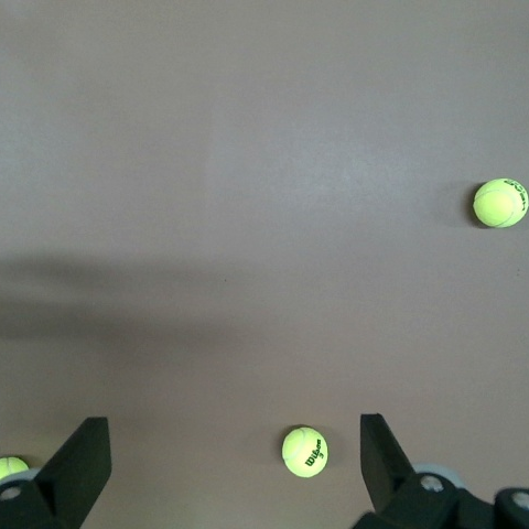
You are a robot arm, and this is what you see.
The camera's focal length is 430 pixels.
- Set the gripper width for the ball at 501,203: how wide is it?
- 6.8 centimetres
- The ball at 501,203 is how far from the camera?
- 55.7 centimetres
